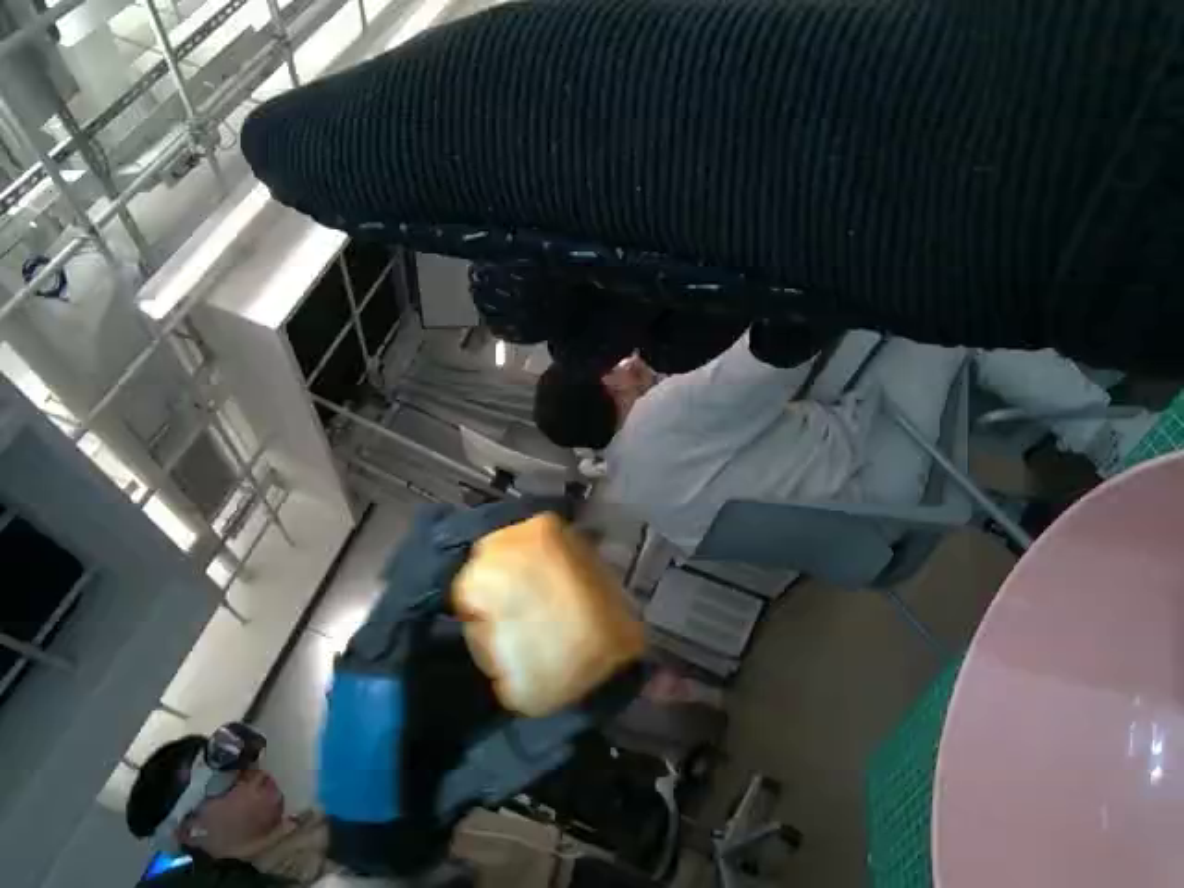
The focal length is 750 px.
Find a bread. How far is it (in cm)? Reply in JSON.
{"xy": [552, 628], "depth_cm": 20.0}
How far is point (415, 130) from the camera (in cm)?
7.9
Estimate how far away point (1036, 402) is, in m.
1.185
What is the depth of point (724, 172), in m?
0.074
